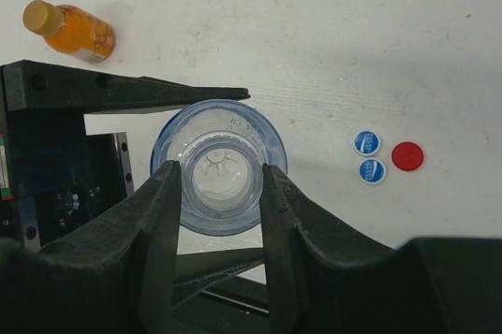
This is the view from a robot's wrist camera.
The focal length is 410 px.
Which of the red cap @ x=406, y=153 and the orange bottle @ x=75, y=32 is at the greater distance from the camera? the orange bottle
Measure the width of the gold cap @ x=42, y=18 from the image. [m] roughly 0.045 meters
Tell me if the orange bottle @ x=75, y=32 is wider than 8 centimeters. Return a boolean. false
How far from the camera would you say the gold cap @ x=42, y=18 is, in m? roughly 0.478 meters
